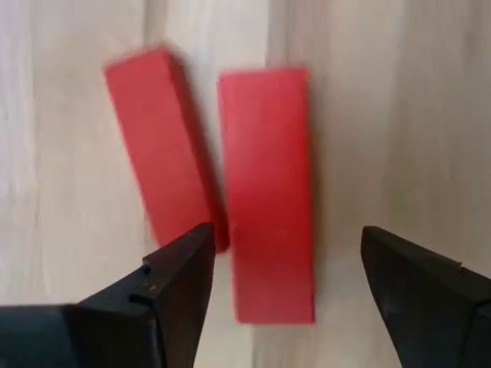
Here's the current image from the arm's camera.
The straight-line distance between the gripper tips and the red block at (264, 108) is 47 mm.
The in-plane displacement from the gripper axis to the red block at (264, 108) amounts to 9 mm to the left and 42 mm up.
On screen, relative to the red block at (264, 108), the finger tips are lower.
